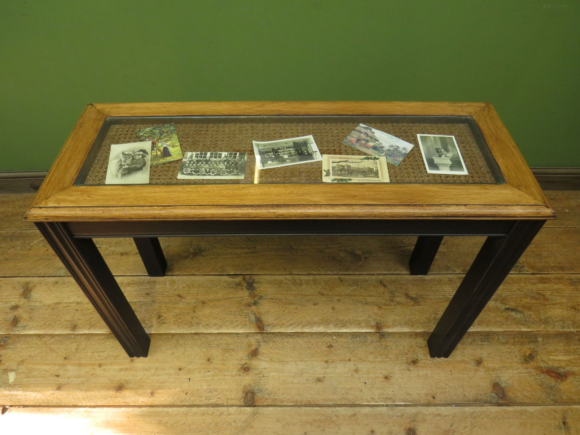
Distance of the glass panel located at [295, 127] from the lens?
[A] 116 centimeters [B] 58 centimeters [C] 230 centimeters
[A] 116 centimeters

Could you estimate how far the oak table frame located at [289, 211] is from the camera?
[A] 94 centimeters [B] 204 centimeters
[A] 94 centimeters

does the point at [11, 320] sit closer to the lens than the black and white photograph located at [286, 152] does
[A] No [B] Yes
[A] No

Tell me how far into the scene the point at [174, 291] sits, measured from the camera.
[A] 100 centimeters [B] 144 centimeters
[B] 144 centimeters

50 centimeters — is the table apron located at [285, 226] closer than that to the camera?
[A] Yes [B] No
[B] No

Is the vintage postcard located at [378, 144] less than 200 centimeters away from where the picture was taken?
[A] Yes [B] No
[A] Yes

